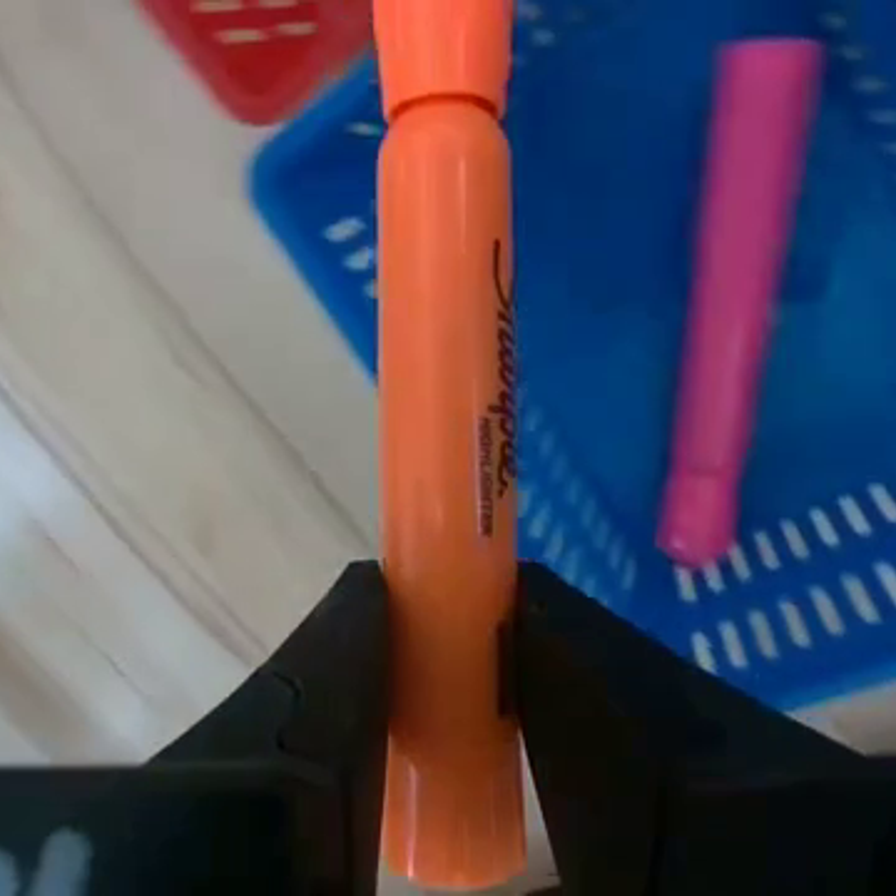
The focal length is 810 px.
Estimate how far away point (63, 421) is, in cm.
25.8
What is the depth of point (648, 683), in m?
0.07
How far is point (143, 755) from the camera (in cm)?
31.4
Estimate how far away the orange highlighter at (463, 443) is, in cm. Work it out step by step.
Real size ≈ 1.5 cm
Edges: (382, 444), (511, 443)
Size in pixels = √((511 − 382)² + (444 − 443)²) = 129 px
Depth = focal length × real size ÷ size in pixels = 810 × 1.5 ÷ 129 = 9.4 cm
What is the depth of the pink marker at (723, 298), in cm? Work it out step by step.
Real size ≈ 1.6 cm
Edges: (693, 295), (772, 305)
Size in pixels = √((772 − 693)² + (305 − 295)²) = 80 px
Depth = focal length × real size ÷ size in pixels = 810 × 1.6 ÷ 80 = 16.2 cm
